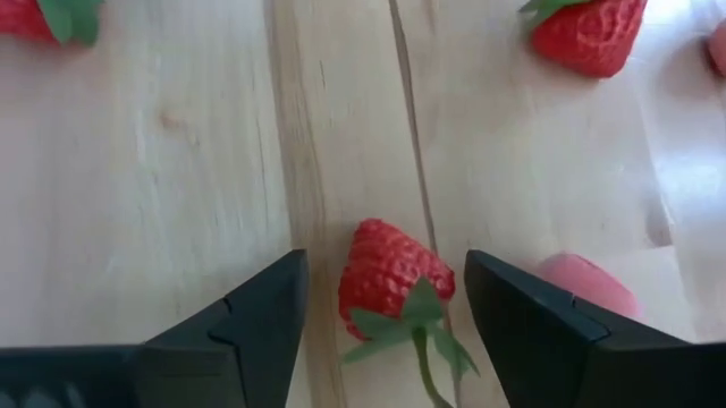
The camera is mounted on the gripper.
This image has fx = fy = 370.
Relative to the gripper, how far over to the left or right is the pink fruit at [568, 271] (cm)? Best guess: 5.2 cm right.
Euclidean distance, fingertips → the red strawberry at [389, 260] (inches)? 0.4 in.
